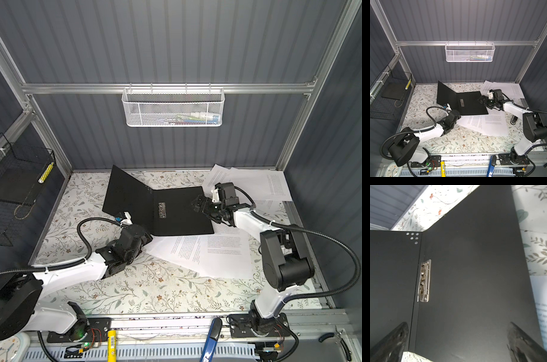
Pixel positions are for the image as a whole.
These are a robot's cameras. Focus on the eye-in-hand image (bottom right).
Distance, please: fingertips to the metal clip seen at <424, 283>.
Around 18.2 centimeters, I'd say.
